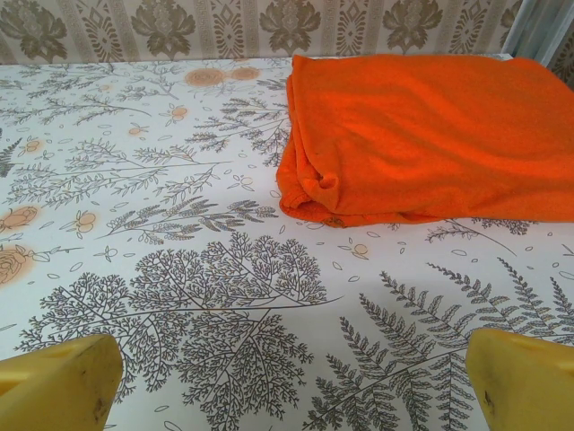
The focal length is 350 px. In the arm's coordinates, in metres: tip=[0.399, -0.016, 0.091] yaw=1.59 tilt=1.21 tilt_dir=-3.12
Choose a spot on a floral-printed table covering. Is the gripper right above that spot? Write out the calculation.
Floral-printed table covering: pixel (254, 318)
Spot straight below the gripper: (293, 423)
Error right in the image ≈ -0.020 m
Error up in the image ≈ 0.048 m
Image right, in the arm's axes = (cos(yaw), sin(yaw)) = (cos(1.59), sin(1.59)) = (-0.019, 1.000)
Image up, in the arm's axes = (-sin(yaw), cos(yaw)) = (-1.000, -0.019)
Move = error right × image right + error up × image up = -0.020 × (-0.019, 1.000) + 0.048 × (-1.000, -0.019) = (-0.048, -0.021) m
Target = tip + move = (0.399, -0.016) + (-0.048, -0.021) = (0.351, -0.037) m
Distance to move = √((-0.048)² + (-0.021)²) = 0.052 m
Lined up (within 0.02 m)? 0.052 ≥ 0.02, so no
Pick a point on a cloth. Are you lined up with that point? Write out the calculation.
Cloth: pixel (423, 138)
Spot straight below the gripper: (293, 423)
Error right in the image ≈ 0.099 m
Error up in the image ≈ 0.180 m
Image right, in the arm's axes = (cos(yaw), sin(yaw)) = (cos(1.59), sin(1.59)) = (-0.019, 1.000)
Image up, in the arm's axes = (-sin(yaw), cos(yaw)) = (-1.000, -0.019)
Move = error right × image right + error up × image up = 0.099 × (-0.019, 1.000) + 0.180 × (-1.000, -0.019) = (-0.182, 0.096) m
Target = tip + move = (0.399, -0.016) + (-0.182, 0.096) = (0.217, 0.080) m
Distance to move = √((-0.182)² + 0.096²) = 0.206 m
Lined up (within 0.02 m)? 0.206 ≥ 0.02, so no
